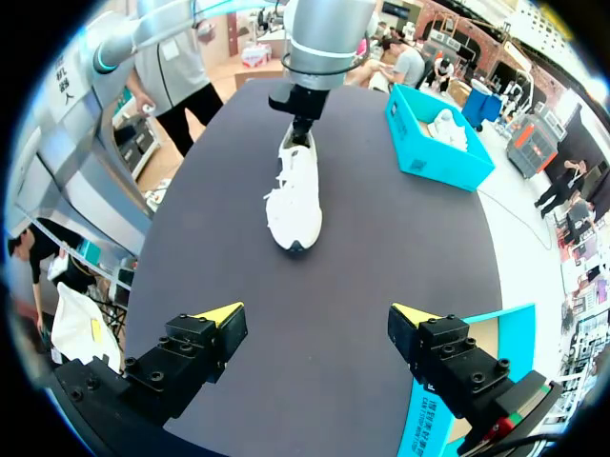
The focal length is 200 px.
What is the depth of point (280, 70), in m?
1.49
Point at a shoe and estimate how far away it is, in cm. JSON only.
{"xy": [294, 195], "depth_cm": 35.0}
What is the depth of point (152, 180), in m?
1.33
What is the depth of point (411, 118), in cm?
44.4
